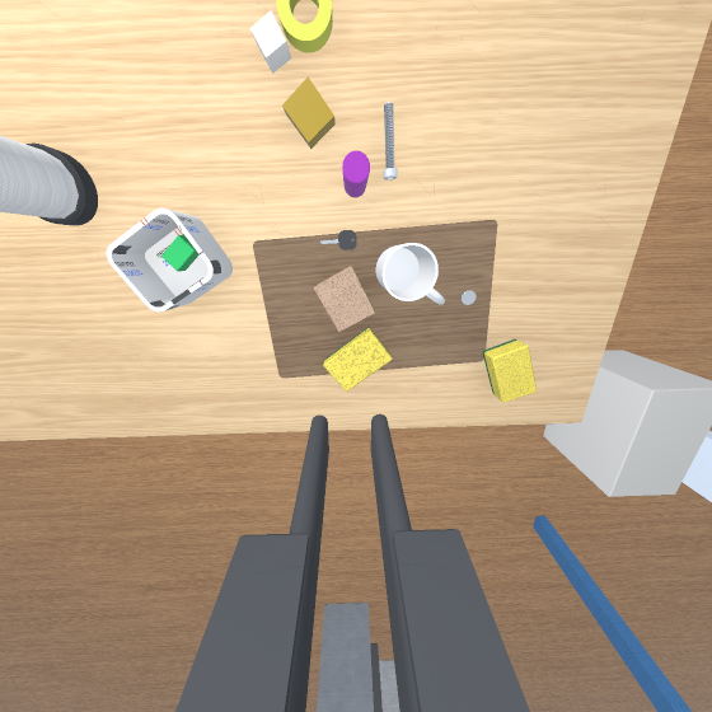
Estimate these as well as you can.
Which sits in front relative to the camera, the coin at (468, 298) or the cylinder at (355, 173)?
The cylinder.
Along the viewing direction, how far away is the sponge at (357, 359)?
16.8 in.
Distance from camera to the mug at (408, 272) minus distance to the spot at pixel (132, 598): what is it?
-57.4 in.
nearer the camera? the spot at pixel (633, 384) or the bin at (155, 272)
The bin at (155, 272).
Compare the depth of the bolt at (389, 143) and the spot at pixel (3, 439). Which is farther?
The spot at pixel (3, 439).
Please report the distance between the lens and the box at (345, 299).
14.5 in.
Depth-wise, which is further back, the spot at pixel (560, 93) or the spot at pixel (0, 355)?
The spot at pixel (0, 355).
